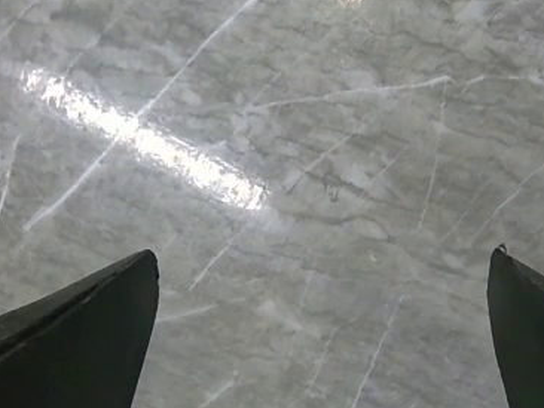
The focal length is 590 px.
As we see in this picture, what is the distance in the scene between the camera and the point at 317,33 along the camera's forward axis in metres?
0.26

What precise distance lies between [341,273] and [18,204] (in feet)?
0.56

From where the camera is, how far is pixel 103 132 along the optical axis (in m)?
0.30

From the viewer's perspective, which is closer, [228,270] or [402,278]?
[402,278]

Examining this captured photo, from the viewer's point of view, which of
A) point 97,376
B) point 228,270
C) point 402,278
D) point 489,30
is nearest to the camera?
point 97,376

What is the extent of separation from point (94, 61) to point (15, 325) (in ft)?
0.70

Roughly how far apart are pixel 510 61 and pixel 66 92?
21.0 centimetres

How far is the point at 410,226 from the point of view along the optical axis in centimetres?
26.0

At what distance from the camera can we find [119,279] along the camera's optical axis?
0.428 ft

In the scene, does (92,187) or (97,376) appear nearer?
(97,376)

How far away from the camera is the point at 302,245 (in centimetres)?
27.6

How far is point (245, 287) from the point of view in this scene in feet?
0.94

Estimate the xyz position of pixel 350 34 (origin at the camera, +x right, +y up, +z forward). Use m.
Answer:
(0.035, 0.075, 0.254)

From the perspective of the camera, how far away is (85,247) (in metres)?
0.31

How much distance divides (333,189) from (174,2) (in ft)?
0.37

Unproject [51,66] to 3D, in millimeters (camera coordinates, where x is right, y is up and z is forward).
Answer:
(-107, 68, 298)

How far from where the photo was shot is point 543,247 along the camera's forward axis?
24.5cm

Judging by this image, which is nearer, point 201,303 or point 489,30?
point 489,30

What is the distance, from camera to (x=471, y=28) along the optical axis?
23.9 centimetres

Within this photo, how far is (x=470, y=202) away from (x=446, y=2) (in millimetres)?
87

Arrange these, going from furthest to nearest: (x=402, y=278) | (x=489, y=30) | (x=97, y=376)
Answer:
1. (x=402, y=278)
2. (x=489, y=30)
3. (x=97, y=376)

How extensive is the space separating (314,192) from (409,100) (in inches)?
2.37

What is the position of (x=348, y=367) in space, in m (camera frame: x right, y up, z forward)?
(0.037, -0.079, 0.280)
